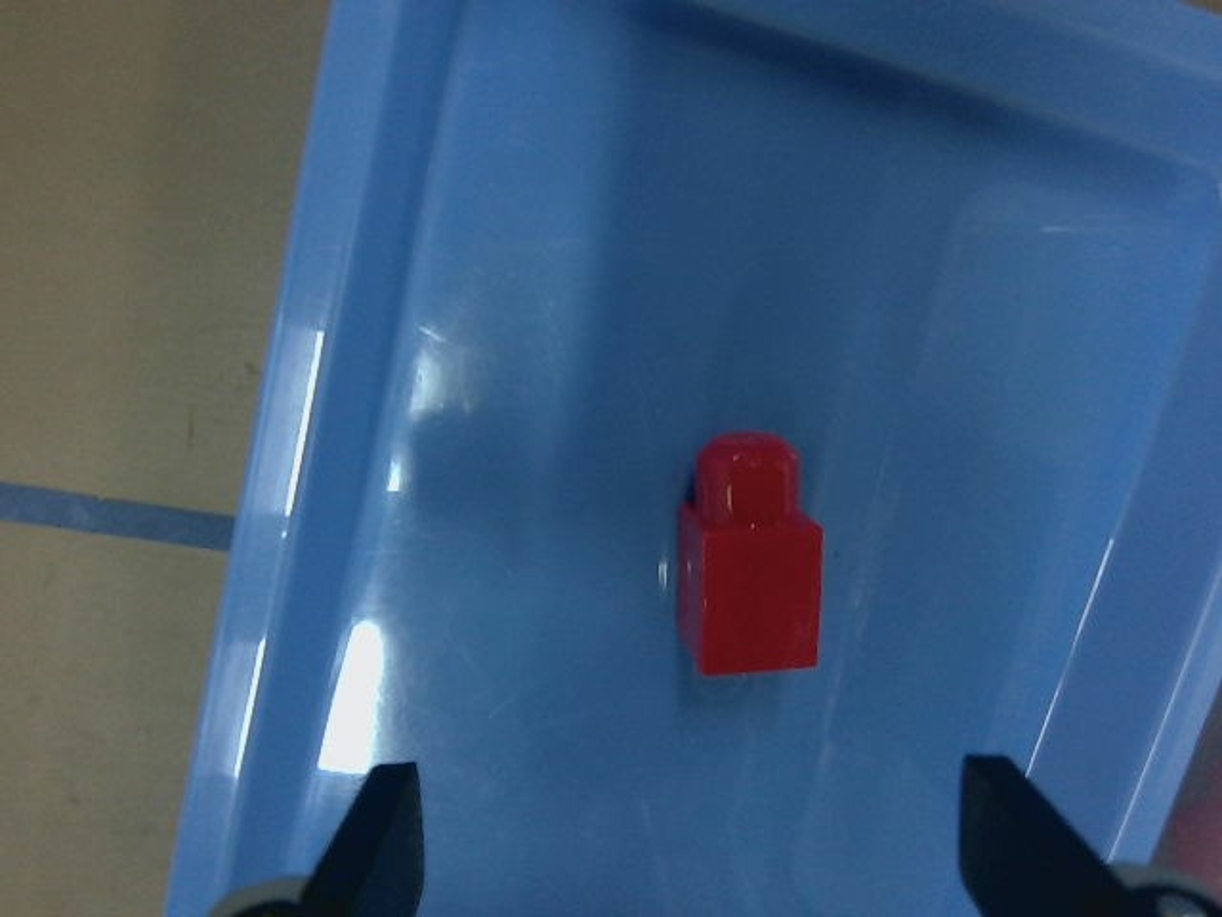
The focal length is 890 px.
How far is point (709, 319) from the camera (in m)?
0.215
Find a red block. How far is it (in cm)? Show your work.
Location: (749, 545)
Edges: (747, 670), (753, 433)
Size in pixels = sqrt((753 - 747)^2 + (670 - 433)^2) = 237 px
Real size: about 5.7 cm
Depth = focal length * real size / size in pixels = 890 * 5.7 / 237 = 21.4 cm
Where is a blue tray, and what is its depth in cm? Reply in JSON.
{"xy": [905, 237], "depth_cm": 21.9}
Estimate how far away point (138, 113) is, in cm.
18.8
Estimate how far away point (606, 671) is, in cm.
22.8
